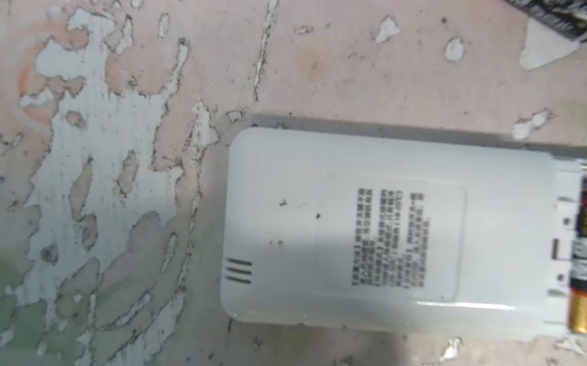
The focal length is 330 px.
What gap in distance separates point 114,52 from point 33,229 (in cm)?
5.9

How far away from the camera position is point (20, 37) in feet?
0.364

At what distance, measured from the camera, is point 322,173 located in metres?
0.094

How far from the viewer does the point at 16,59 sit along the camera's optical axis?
11.1 cm

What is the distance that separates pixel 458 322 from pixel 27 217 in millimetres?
137

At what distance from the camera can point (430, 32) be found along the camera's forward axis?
11.3 centimetres

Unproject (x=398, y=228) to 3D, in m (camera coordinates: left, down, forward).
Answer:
(-0.030, 0.013, 0.094)

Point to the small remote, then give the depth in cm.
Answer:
[277, 214], 9.3 cm

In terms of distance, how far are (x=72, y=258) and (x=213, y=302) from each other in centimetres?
4.8

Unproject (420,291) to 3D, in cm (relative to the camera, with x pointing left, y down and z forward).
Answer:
(-3.6, 3.0, 9.3)

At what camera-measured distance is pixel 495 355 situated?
0.358 feet

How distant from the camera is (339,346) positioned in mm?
108

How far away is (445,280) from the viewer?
9.3cm

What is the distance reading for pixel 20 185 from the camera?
0.109 metres

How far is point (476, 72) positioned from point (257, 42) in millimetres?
74
